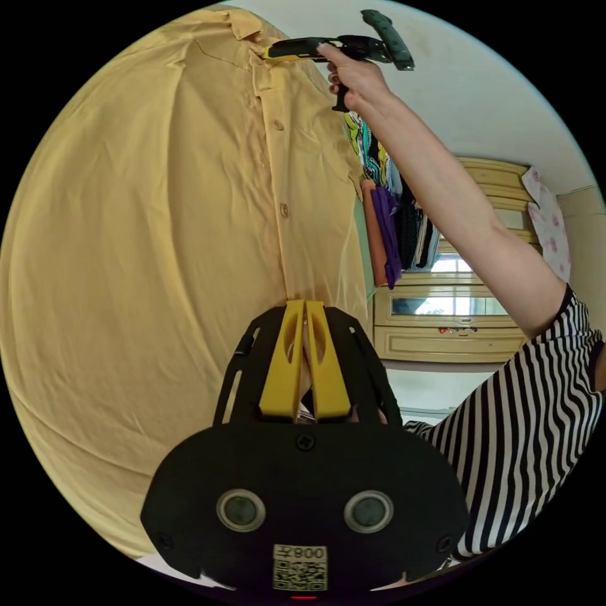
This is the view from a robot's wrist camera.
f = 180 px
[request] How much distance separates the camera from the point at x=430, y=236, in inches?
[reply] 31.6 in
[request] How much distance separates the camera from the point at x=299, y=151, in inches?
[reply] 7.4 in
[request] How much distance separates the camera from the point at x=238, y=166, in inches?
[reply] 4.4 in
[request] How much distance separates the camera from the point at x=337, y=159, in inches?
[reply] 12.1 in
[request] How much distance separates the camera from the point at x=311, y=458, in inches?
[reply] 1.7 in
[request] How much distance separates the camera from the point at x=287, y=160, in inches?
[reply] 6.6 in
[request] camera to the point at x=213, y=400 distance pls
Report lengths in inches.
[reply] 4.0 in
